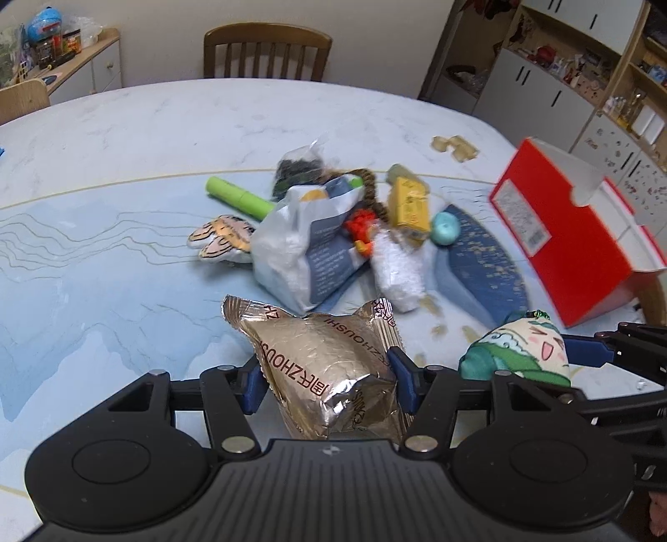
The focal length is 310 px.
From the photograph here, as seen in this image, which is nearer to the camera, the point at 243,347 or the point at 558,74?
the point at 243,347

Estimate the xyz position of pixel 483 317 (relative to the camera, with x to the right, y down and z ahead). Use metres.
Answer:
(0.137, 0.035, 0.254)

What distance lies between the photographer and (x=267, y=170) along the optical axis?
0.31m

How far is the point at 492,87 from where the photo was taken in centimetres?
197.0

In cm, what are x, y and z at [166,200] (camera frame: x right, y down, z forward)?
(-15.2, -7.2, 25.6)

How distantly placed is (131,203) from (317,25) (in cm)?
108.5

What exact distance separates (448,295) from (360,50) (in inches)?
47.17

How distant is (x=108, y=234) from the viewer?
8.68 inches

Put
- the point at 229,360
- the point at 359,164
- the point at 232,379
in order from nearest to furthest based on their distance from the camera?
the point at 232,379
the point at 229,360
the point at 359,164

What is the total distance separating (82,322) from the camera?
171 millimetres

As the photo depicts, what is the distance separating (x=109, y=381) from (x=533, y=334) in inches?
10.15

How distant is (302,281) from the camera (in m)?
0.20

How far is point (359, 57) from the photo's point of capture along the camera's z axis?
1.04 m

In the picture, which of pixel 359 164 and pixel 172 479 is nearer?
pixel 172 479

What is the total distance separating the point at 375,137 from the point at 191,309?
1.117ft

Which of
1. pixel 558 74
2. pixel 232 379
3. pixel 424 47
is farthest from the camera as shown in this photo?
pixel 558 74

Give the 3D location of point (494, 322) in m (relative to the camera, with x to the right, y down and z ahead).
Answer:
(0.148, 0.040, 0.253)

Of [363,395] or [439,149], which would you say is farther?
[439,149]

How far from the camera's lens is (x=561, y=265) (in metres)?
0.28

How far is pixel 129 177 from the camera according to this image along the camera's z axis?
0.27 meters

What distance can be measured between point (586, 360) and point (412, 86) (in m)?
1.43

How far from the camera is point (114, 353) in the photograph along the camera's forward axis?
0.548 ft

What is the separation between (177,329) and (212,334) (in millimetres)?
25
